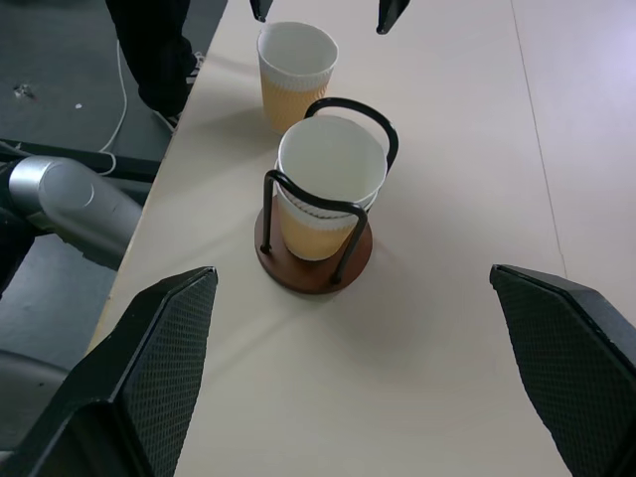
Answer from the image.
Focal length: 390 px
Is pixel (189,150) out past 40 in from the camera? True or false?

false

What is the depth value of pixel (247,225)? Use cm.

35.7 cm

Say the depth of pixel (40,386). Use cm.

42.1 cm

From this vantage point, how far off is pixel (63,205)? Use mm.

464 mm

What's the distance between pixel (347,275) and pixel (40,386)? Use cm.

35.9 cm

